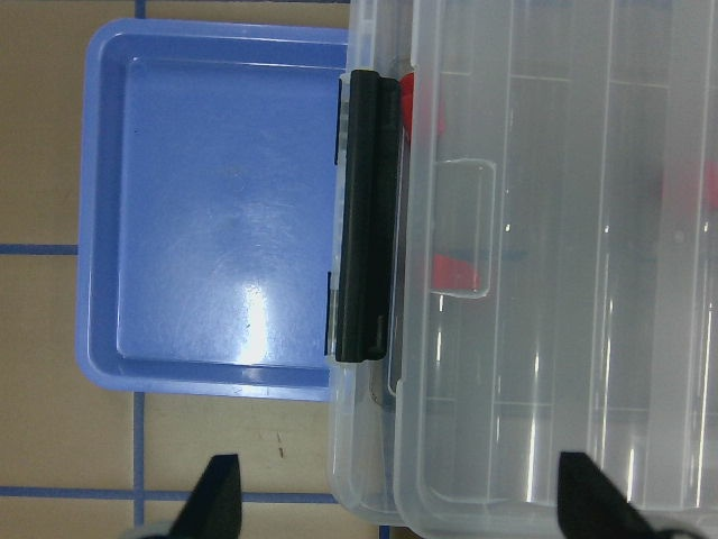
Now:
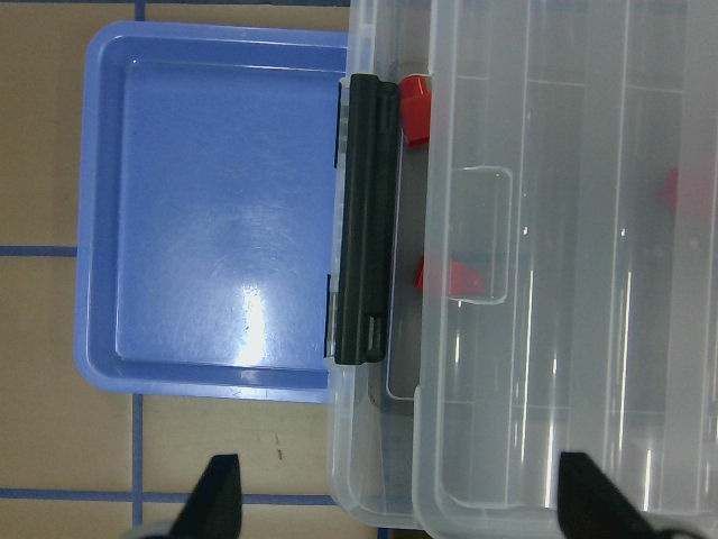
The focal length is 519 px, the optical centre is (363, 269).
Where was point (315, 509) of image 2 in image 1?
[317, 507]
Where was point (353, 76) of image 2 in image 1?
[354, 73]
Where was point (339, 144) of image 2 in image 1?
[339, 141]
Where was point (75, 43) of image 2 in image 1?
[76, 41]
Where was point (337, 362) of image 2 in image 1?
[337, 359]
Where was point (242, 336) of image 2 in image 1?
[244, 334]
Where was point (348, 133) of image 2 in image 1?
[348, 129]
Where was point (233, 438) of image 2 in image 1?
[235, 436]
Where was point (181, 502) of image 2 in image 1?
[182, 500]
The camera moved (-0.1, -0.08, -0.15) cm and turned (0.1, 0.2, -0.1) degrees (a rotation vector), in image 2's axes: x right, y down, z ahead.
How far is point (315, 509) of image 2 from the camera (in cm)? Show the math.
Match in image 1: (317, 507)
Lens distortion: small
Corrected for the turn = (317, 507) rotated by (-0.1, -0.2, 0.1) degrees = (315, 508)
Shift in y = 508 - 509 = -1 px, too small to triangulate
Depth by eye ≈ 49.9 cm
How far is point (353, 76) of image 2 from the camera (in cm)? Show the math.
Match in image 1: (354, 73)
Lens distortion: small
Corrected for the turn = (354, 73) rotated by (-0.1, -0.2, 0.1) degrees = (353, 74)
Shift in y = 74 - 76 = -2 px, too small to triangulate
Depth by eye ≈ 31.5 cm
